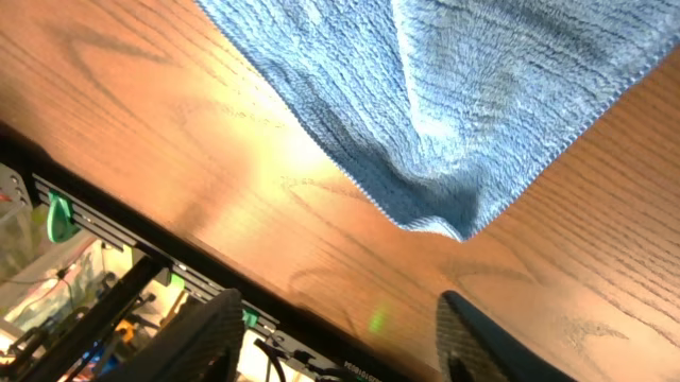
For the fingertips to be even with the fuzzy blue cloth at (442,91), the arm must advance 10.4 cm.
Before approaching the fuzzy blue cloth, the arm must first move 5.2 cm to the right and 4.4 cm up.
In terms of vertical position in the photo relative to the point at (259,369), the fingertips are further up.
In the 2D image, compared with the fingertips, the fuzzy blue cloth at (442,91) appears higher.
